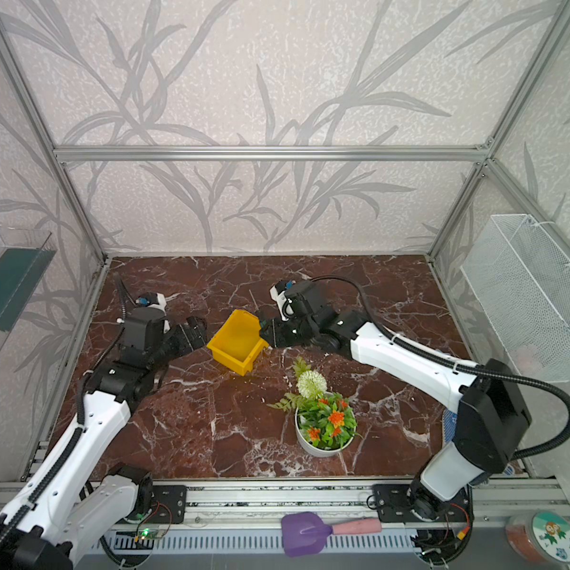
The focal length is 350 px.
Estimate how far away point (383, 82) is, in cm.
85.3
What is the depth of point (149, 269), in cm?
119.7
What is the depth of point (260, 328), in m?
0.837
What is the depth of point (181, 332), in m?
0.695
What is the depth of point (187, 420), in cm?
87.0
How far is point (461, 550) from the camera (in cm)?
69.8
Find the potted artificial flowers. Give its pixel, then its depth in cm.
(326, 420), 68.5 cm
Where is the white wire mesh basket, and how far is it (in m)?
(552, 321), 0.645 m
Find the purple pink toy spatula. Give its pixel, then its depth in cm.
(304, 532), 70.6 cm
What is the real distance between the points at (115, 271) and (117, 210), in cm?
20.8
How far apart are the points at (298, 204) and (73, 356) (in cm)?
82.3
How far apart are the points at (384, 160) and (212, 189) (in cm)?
51.6
